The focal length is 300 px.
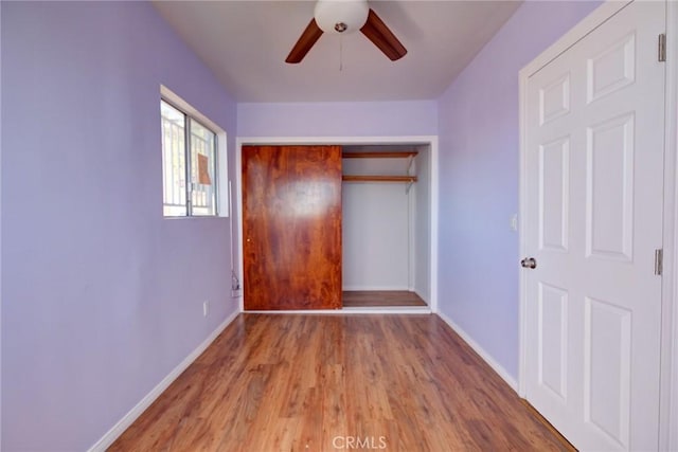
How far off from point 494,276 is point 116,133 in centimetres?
268

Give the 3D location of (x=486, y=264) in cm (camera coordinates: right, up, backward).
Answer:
(122, -31, -247)

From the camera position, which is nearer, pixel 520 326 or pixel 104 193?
pixel 104 193

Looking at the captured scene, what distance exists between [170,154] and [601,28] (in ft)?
8.96

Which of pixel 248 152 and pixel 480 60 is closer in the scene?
pixel 480 60

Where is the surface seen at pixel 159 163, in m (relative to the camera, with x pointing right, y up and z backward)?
(-1.22, 0.42, -2.04)

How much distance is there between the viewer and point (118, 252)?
1.64 m

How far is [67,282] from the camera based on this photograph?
4.33 feet

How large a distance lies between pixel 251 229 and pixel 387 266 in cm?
227

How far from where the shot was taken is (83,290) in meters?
1.41

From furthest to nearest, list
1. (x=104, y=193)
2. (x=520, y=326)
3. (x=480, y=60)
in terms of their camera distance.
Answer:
1. (x=480, y=60)
2. (x=520, y=326)
3. (x=104, y=193)

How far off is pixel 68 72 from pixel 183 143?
1.29 m

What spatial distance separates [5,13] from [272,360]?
242cm

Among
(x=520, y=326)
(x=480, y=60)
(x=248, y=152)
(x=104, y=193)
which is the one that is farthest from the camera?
(x=248, y=152)

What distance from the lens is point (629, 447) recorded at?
123 centimetres

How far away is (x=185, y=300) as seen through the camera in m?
2.40

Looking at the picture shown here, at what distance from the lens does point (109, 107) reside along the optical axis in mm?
1588

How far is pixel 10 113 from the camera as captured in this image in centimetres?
109

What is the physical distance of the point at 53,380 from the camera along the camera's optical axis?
1248 mm

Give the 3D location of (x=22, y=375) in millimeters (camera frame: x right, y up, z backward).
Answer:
(-1185, -560, -1125)

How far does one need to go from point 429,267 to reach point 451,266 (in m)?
0.55

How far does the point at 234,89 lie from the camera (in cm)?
326

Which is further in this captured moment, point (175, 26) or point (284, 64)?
point (284, 64)
